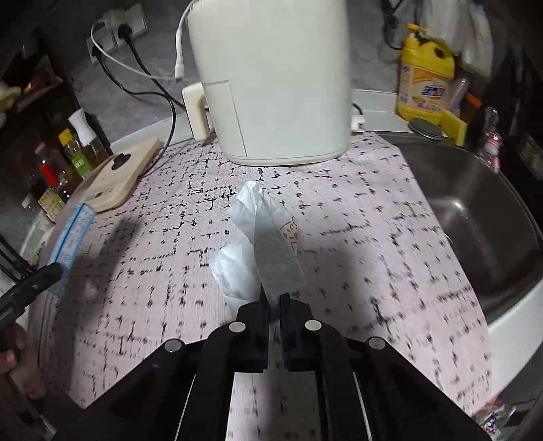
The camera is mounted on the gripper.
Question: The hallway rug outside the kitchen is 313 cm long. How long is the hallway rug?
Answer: The hallway rug is 313 cm long.

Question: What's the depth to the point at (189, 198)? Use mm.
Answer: 277 millimetres

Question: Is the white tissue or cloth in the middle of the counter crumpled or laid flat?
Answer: Crumpled

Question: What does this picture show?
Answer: A black gripper reaches toward a crumpled white tissue or cloth on a patterned kitchen counter, with a large white appliance behind it and a sink to the right.

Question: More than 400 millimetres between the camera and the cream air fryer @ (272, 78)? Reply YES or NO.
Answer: NO

